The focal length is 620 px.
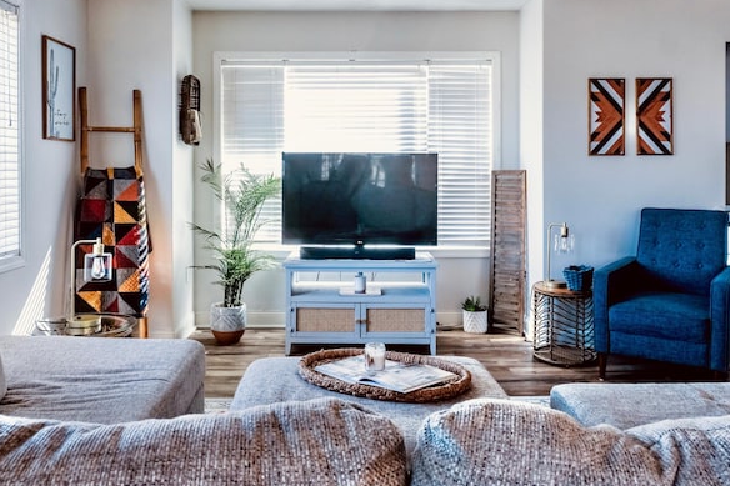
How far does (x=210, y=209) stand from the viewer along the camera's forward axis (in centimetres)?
507

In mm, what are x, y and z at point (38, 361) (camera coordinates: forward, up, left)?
(2284, -434, 1194)

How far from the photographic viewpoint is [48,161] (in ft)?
12.7

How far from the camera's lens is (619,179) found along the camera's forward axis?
4.45 metres

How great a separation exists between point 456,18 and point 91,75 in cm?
282

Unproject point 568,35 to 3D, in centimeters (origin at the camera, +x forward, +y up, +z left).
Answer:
(439, 149, -145)

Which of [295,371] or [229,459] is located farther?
[295,371]

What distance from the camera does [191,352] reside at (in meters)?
2.51

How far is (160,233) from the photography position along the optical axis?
449 cm

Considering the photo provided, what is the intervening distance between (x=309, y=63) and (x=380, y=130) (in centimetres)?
79

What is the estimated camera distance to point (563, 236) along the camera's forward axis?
13.6 feet

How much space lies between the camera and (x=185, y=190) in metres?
4.80

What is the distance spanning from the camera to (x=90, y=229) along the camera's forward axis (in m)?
4.18

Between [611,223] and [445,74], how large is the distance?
1.77 m

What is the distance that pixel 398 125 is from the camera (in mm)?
5042

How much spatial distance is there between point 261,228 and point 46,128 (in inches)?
70.5

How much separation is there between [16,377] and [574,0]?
4.13 metres

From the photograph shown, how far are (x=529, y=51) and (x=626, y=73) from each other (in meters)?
0.74

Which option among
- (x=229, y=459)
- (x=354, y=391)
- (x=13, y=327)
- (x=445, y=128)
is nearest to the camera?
(x=229, y=459)

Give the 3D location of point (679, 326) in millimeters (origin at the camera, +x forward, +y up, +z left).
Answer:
(3457, -471, -1769)

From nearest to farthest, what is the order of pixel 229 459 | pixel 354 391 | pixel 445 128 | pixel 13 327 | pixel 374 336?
pixel 229 459 → pixel 354 391 → pixel 13 327 → pixel 374 336 → pixel 445 128

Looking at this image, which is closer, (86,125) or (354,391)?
(354,391)

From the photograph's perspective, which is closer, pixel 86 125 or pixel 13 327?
pixel 13 327
